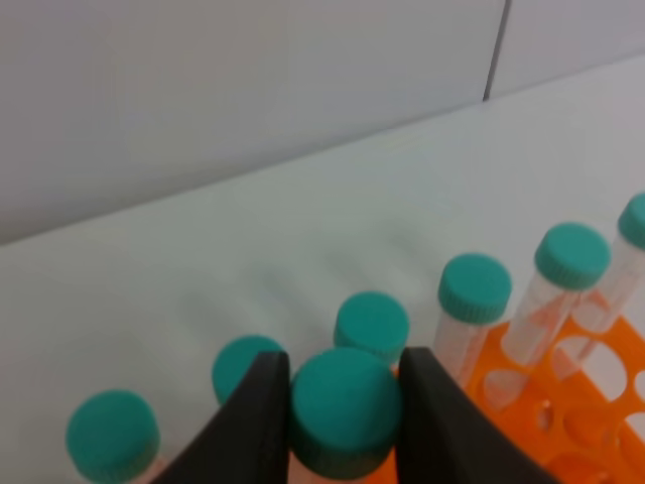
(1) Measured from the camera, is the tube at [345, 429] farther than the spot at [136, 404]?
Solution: no
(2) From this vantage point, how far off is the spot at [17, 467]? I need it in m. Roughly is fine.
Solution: approximately 0.26 m
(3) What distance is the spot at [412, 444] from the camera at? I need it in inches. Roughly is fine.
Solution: approximately 4 in
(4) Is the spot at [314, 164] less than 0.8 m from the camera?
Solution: yes
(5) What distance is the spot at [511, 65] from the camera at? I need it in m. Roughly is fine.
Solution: approximately 0.44 m
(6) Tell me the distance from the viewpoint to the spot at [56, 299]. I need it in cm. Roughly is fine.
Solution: approximately 32 cm
